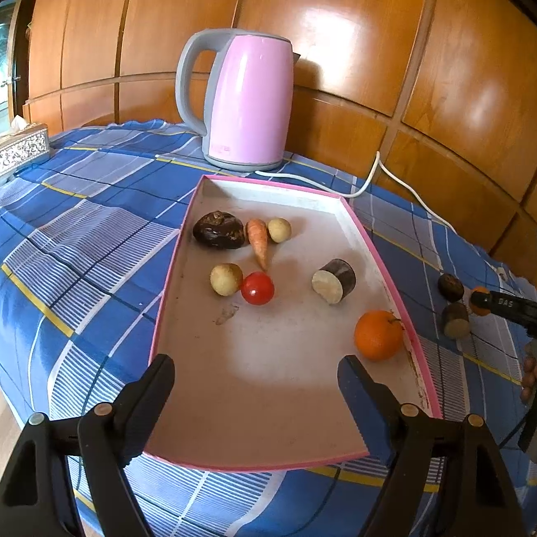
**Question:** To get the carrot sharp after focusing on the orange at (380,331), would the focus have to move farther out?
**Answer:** Yes

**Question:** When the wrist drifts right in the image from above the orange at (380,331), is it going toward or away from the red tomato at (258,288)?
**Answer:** Away from

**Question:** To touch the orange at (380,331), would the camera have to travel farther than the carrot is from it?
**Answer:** No

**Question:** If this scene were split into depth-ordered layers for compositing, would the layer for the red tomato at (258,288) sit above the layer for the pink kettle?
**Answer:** Yes

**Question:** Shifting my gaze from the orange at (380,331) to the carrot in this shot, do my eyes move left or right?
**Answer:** Left

